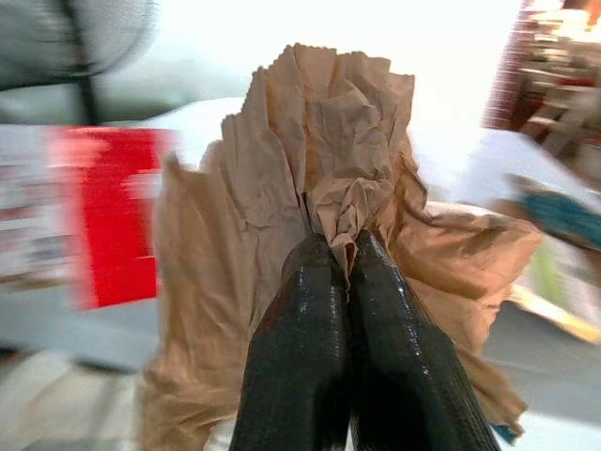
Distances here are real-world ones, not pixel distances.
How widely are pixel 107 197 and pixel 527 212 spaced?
0.381 m

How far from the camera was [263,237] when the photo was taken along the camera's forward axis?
11.5cm

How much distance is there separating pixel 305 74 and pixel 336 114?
0.017 m

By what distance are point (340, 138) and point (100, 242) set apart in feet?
0.595

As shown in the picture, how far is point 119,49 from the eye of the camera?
0.821m

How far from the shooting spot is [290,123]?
0.111 m

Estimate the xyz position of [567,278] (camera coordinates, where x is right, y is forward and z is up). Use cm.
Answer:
(19.5, 27.8, -4.1)

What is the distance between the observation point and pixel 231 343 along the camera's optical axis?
115mm

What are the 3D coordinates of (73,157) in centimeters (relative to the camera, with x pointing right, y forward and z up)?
(-12.7, 21.1, 3.6)

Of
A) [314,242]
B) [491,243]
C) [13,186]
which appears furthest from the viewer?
[13,186]

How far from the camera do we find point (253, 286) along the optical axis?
4.56 inches

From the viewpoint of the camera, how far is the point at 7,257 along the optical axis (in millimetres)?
320

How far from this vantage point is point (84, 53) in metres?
0.843

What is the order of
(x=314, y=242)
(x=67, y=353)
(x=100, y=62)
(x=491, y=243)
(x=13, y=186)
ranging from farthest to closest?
(x=100, y=62), (x=13, y=186), (x=67, y=353), (x=491, y=243), (x=314, y=242)

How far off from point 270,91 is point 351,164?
35 mm

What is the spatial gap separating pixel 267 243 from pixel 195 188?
0.036 m

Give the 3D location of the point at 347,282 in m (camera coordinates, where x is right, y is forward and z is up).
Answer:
(0.009, 0.074, -0.012)

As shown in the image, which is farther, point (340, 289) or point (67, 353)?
point (67, 353)

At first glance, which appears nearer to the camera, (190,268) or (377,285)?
(377,285)

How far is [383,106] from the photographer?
0.376 feet

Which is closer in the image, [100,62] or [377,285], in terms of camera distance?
[377,285]

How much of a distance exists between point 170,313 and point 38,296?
8.42 inches

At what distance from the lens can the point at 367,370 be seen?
0.060 metres
